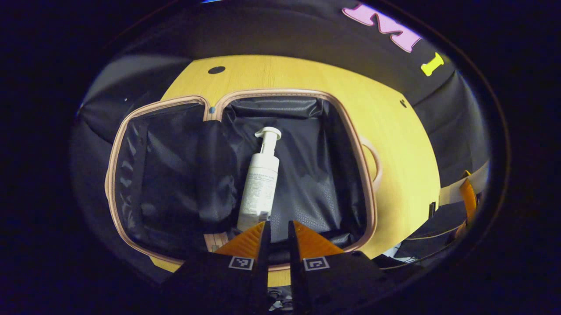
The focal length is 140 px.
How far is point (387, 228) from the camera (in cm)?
24.9
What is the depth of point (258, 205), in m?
0.184
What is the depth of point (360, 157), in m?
0.205
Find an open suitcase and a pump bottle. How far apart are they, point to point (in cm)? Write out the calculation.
Open suitcase: at (372, 192), depth ≈ 17.9 cm
Pump bottle: at (259, 183), depth ≈ 19.2 cm
Gap across the image ≈ 16.9 cm
Depth gap = 19.2 − 17.9 = 1.3 cm
Total distance = √(gap across the image² + depth gap²) = √(16.9² + 1.3²) = 16.9 cm
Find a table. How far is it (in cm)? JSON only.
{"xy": [394, 144], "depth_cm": 34.7}
